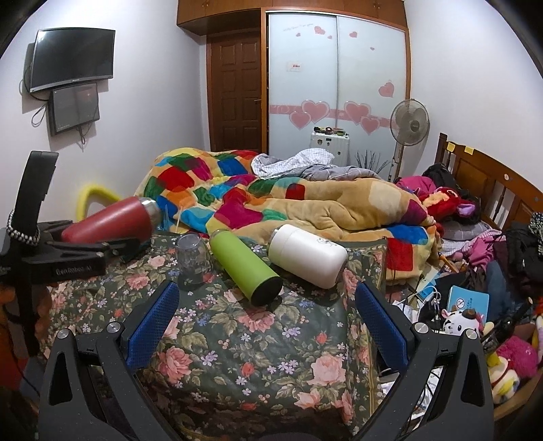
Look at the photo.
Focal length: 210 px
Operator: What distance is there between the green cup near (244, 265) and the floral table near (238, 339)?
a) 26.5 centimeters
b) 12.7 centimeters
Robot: b
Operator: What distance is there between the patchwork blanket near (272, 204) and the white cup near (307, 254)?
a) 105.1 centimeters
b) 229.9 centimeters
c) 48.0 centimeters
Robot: c
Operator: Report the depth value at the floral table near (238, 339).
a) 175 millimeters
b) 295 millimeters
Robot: b
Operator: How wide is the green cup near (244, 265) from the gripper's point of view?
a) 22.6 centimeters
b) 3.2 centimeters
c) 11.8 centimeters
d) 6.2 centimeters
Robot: d
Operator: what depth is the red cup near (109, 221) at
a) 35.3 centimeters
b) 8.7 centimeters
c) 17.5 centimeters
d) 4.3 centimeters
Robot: c
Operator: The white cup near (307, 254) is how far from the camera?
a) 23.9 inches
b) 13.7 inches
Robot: b
